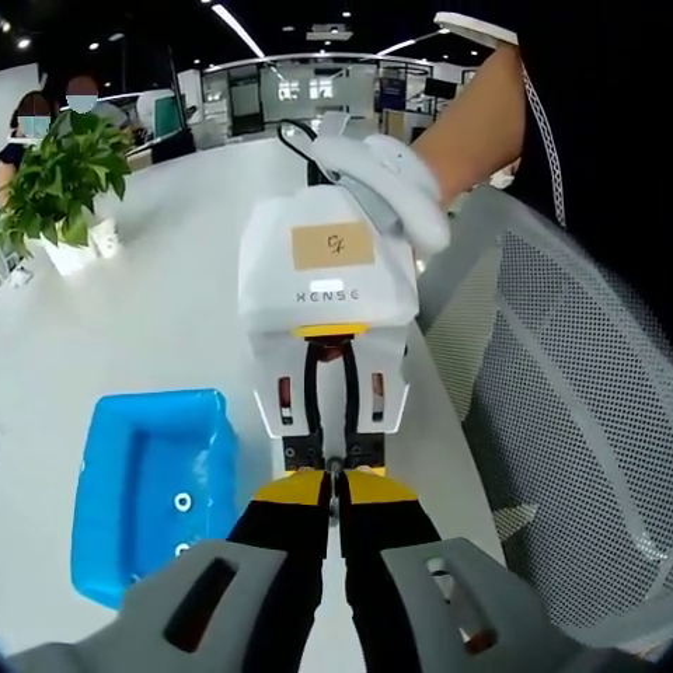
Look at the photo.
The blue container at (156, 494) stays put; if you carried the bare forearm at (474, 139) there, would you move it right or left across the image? left
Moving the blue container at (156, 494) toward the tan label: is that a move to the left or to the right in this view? right
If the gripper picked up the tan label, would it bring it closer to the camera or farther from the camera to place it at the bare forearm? farther
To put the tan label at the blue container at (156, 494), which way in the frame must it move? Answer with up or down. down
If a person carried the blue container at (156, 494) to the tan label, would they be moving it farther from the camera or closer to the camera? closer
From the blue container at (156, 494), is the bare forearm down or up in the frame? up
